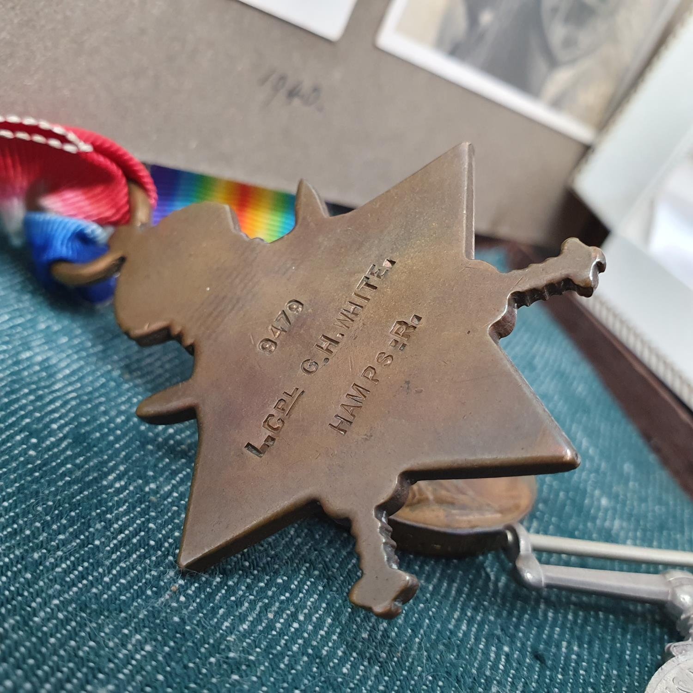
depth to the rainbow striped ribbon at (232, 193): 12.8 cm.
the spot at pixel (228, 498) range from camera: 8.3 cm.
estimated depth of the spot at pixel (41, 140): 9.7 cm.
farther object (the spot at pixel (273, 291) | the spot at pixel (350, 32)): The spot at pixel (350, 32).
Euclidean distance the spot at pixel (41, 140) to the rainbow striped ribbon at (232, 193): 3.5 cm.
